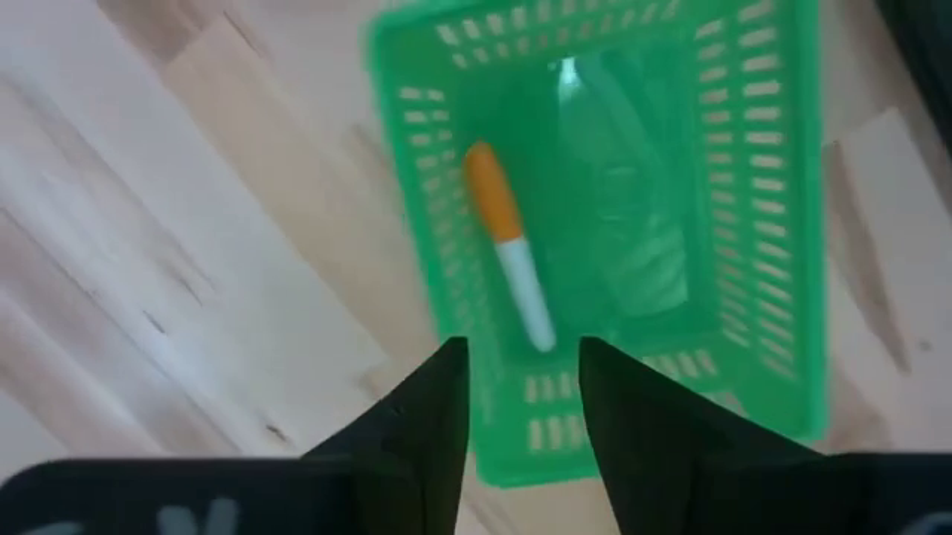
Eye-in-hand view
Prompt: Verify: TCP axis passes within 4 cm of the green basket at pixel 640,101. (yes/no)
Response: No.

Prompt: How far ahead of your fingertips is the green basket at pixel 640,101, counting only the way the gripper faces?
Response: 9.2 cm.

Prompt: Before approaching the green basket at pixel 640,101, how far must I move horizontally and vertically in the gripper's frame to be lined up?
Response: 4.9 cm right, 5.1 cm up.

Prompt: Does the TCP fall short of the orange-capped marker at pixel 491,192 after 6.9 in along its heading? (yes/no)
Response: No.

